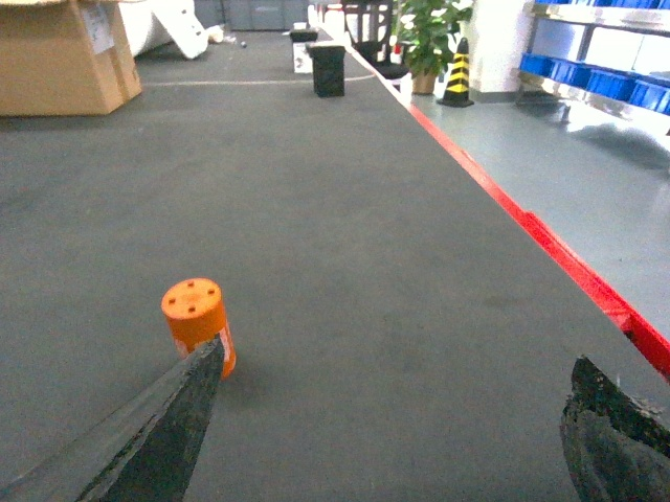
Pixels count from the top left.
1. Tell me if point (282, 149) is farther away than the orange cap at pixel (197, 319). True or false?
true
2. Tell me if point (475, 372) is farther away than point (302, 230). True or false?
false
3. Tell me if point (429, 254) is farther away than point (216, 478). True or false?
true
